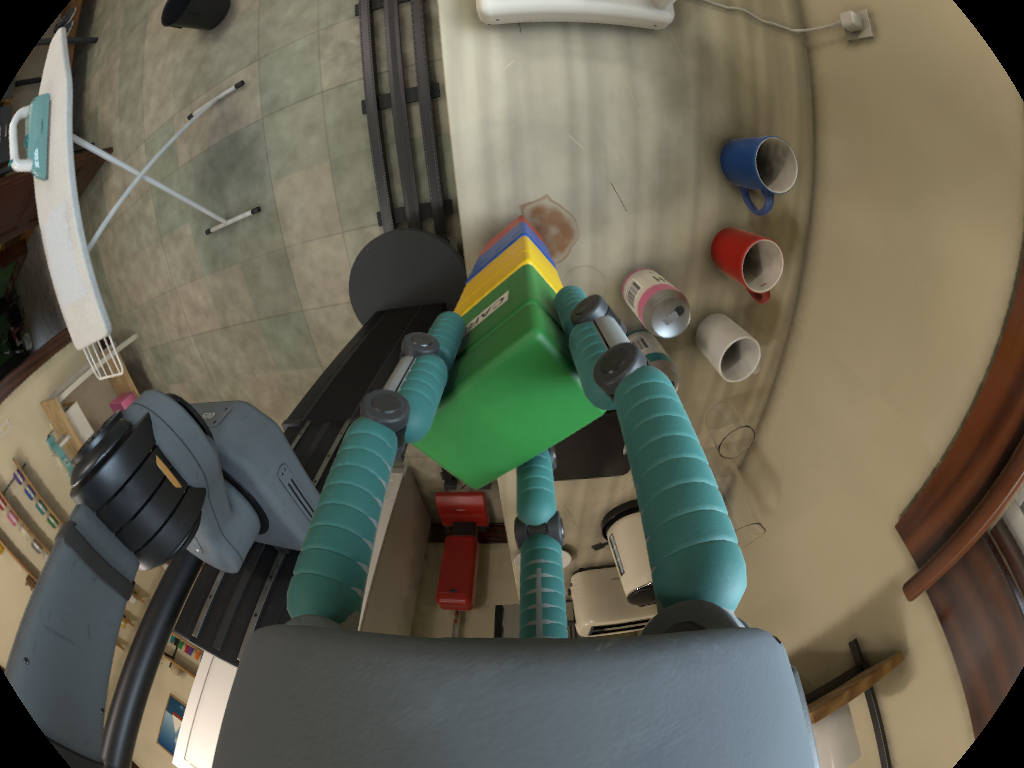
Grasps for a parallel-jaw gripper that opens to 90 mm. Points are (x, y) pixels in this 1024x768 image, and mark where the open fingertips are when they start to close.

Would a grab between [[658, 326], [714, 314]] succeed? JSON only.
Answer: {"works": false, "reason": "finger_hits_object"}

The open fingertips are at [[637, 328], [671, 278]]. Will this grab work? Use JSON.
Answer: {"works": true}

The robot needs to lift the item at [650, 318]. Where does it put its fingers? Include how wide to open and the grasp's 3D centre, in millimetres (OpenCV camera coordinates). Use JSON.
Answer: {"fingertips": [[636, 329], [682, 283]], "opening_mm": 86, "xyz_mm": [190, -99, 419]}

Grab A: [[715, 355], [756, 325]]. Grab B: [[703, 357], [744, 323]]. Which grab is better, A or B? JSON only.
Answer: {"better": "B", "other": "finger_hits_object"}

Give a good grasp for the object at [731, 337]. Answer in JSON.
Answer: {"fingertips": [[705, 364], [740, 320]]}

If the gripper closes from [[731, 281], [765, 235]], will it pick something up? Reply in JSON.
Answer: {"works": true}

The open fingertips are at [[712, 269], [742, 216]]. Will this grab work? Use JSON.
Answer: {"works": false, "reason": "slips"}

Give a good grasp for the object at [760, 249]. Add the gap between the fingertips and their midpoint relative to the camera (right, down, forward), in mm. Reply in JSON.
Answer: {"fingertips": [[736, 285], [765, 234]], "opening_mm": 90, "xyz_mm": [339, -175, 398]}

